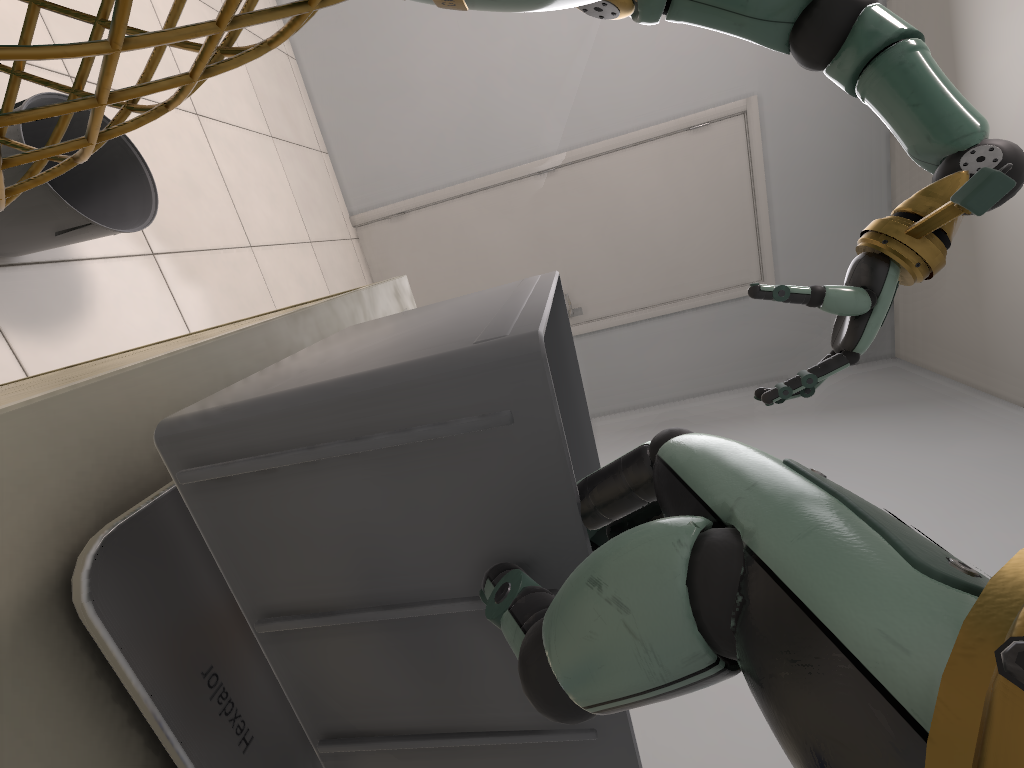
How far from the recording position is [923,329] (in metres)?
2.239

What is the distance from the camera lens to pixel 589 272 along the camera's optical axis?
98.42 inches

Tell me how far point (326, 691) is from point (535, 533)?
0.106m

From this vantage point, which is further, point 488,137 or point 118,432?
point 488,137

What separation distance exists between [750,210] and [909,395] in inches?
43.15

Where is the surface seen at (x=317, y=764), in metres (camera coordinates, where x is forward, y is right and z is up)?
(0.222, -0.091, -0.177)

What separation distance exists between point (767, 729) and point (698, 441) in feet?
4.089

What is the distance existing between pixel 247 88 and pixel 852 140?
2.625 m

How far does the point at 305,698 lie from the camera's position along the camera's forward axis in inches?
6.88

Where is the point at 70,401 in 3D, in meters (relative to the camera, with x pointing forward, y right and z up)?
(0.169, -0.156, -0.006)

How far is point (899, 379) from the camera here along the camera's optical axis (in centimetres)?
225.1

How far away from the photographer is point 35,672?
143 millimetres

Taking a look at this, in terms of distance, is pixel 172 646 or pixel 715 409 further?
pixel 715 409

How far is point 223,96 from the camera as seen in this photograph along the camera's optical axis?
1706 millimetres

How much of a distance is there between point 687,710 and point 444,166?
2376mm

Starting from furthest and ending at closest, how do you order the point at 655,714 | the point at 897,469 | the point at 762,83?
the point at 762,83 > the point at 897,469 > the point at 655,714

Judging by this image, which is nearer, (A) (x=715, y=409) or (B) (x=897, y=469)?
(B) (x=897, y=469)

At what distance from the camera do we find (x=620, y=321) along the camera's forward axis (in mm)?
2550

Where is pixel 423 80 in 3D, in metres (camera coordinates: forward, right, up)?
(2.286, -0.424, 1.455)

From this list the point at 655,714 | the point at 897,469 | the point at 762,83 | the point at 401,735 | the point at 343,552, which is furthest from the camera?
the point at 762,83

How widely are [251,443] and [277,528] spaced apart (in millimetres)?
30

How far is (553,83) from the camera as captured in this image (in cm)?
224.0

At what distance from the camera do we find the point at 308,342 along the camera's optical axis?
32.2 centimetres
